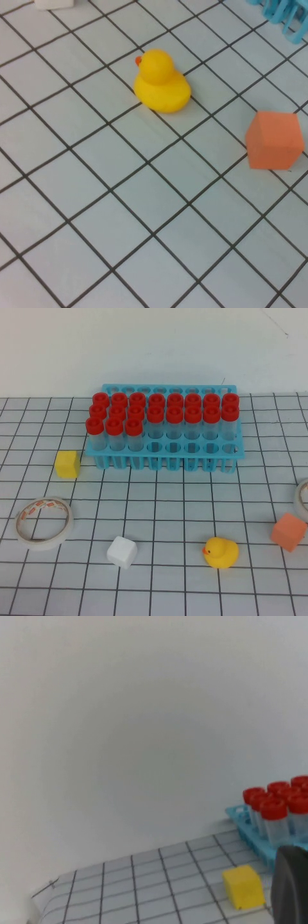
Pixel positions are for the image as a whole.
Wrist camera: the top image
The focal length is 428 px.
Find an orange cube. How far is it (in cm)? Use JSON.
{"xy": [273, 139], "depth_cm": 35.3}
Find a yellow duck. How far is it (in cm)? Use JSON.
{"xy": [161, 81], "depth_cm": 36.5}
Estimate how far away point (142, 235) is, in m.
0.33
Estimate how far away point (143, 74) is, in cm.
36.4
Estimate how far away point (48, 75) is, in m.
0.38
